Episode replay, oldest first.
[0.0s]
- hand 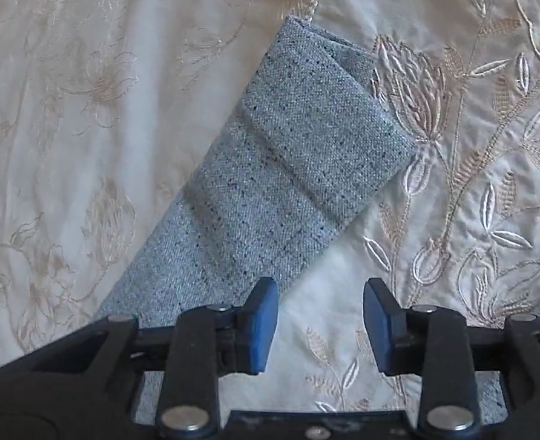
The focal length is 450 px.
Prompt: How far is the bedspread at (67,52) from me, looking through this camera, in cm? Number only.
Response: 35

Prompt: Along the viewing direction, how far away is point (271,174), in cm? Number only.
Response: 21

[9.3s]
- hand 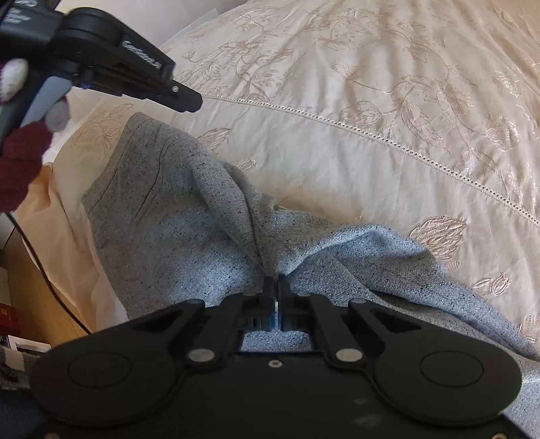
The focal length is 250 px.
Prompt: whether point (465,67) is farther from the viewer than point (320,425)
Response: Yep.

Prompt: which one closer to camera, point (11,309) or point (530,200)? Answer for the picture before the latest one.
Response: point (530,200)

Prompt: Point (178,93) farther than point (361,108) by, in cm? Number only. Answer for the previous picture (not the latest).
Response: 8

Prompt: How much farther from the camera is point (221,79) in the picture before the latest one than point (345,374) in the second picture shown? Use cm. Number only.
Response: 21

